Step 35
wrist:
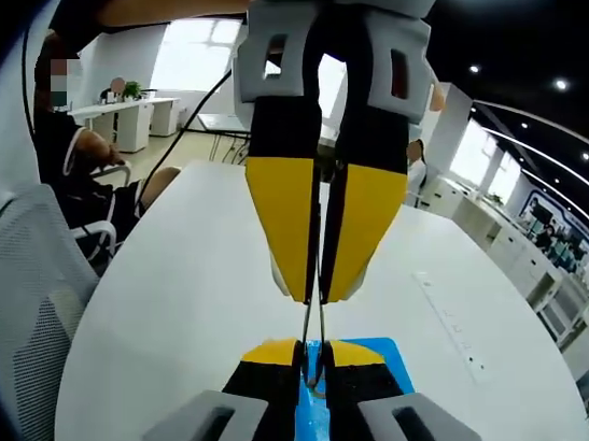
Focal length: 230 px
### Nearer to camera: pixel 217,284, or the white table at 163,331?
The white table at 163,331

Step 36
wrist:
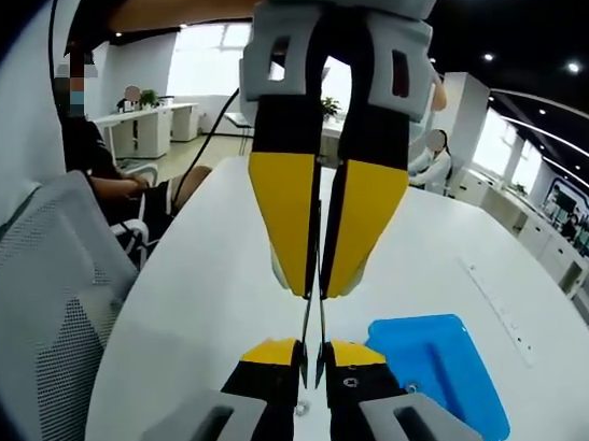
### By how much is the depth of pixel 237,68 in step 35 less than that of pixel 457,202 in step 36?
71.8 cm

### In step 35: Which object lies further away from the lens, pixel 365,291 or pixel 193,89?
Pixel 193,89

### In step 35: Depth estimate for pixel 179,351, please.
19.3 cm

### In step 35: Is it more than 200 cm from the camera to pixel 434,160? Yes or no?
Yes

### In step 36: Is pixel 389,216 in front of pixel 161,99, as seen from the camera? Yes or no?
Yes

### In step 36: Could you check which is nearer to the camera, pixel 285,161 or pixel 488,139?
Pixel 285,161

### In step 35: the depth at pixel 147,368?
16.1 cm

